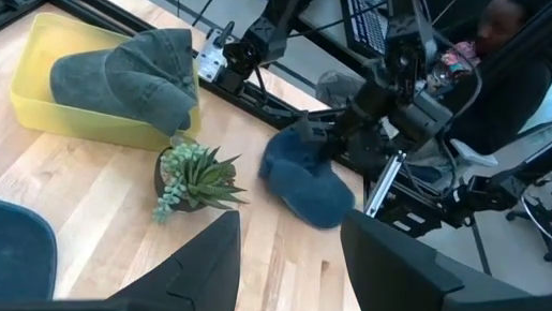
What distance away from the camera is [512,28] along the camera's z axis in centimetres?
120.6

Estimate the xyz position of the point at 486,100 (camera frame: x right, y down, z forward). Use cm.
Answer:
(80.8, -21.3, 138.7)

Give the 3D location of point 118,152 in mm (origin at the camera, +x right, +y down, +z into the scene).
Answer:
(-237, -4, 507)

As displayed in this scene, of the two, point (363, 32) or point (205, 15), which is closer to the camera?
point (363, 32)

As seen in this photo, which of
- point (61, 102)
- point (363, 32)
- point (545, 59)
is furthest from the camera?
point (545, 59)

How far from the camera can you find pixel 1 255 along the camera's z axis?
0.343 m

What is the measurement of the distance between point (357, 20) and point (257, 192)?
75.1cm

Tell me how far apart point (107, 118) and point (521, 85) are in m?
1.433

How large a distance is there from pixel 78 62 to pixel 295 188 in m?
0.393

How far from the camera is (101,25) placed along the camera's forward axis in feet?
2.057

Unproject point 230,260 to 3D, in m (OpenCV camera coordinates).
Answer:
(-0.011, 0.026, 0.086)

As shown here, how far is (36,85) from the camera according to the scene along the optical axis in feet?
1.528

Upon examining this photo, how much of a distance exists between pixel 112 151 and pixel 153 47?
16.8cm

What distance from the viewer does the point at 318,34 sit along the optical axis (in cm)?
102.5

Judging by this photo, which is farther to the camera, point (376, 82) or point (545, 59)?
point (545, 59)

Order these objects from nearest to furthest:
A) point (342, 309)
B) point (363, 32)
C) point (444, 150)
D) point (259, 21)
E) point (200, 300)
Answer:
point (200, 300)
point (342, 309)
point (259, 21)
point (363, 32)
point (444, 150)

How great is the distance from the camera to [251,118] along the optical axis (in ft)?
2.355

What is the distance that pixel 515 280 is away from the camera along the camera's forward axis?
97.93 inches

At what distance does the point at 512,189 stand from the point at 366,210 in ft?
1.047

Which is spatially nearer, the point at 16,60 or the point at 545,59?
the point at 16,60

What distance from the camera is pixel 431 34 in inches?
19.24

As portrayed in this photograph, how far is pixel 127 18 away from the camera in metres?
0.668

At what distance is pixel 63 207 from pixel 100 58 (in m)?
0.217
